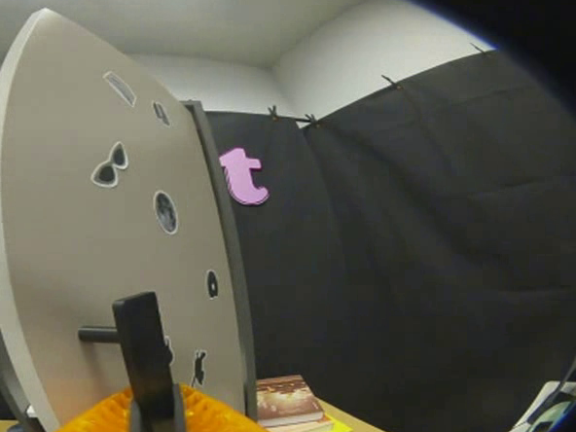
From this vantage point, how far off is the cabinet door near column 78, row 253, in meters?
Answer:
0.116 meters
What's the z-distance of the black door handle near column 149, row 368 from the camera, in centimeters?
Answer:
9.9 centimeters
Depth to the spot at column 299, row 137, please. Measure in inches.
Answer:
54.9 inches
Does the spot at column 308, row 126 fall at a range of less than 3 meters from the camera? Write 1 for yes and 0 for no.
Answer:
1
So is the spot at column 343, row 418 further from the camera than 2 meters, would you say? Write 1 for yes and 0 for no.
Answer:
0
